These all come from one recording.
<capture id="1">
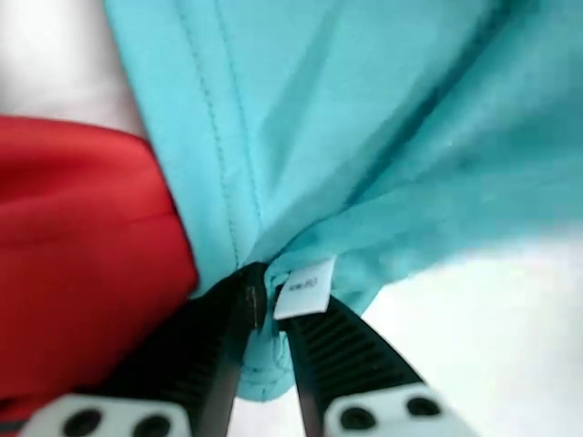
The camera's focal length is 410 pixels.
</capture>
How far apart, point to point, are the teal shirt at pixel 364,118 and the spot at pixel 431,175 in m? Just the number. 0.026
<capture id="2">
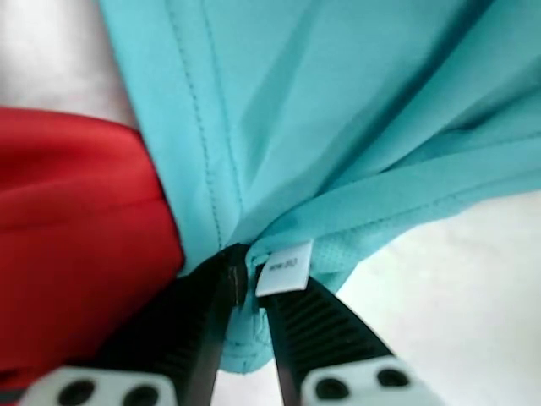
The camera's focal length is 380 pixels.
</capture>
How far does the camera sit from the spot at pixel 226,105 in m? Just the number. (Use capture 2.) 0.112
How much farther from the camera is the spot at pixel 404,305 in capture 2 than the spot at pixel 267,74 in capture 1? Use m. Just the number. 0.034
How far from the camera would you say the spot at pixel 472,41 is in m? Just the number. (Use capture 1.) 0.105
